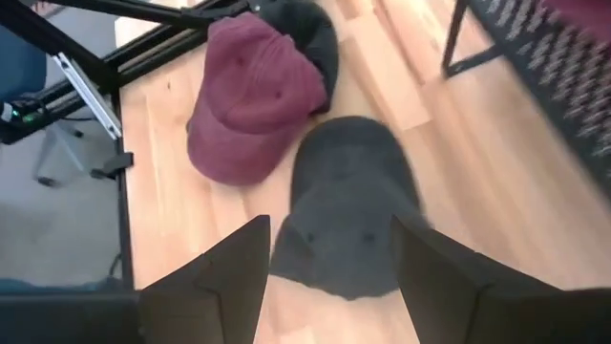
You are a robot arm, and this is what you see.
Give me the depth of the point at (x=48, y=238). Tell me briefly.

In camera coordinates, the point at (x=48, y=238) has a depth of 164.8 cm.

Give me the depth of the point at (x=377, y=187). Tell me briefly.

In camera coordinates, the point at (x=377, y=187) has a depth of 32.6 cm.

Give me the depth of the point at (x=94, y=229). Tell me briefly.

In camera coordinates, the point at (x=94, y=229) has a depth of 157.6 cm.

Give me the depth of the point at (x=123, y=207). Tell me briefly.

In camera coordinates, the point at (x=123, y=207) has a depth of 49.3 cm.

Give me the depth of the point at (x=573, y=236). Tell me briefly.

In camera coordinates, the point at (x=573, y=236) has a depth of 31.1 cm.

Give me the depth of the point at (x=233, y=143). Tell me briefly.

In camera coordinates, the point at (x=233, y=143) has a depth of 39.2 cm.

